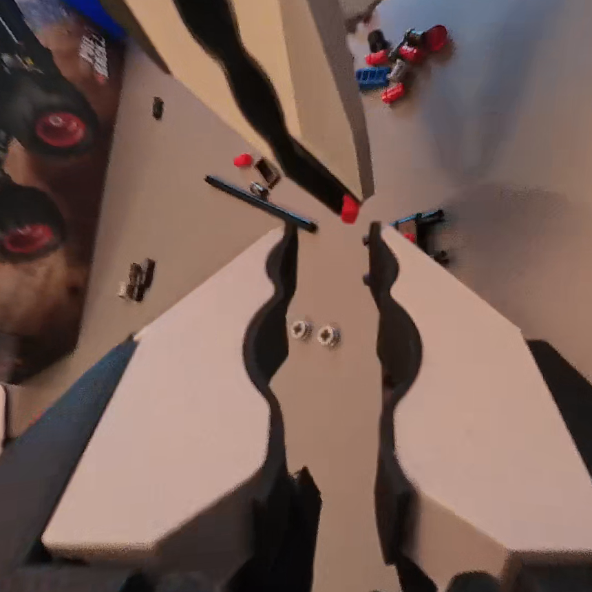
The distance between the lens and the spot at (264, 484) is 72 millimeters.
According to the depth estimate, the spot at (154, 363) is 91 millimeters from the camera.
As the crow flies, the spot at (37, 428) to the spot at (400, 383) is 61 millimeters.
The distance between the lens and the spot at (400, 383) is 105 millimeters.
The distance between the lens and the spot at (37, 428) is 81 millimeters.
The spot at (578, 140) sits 167 millimeters from the camera.
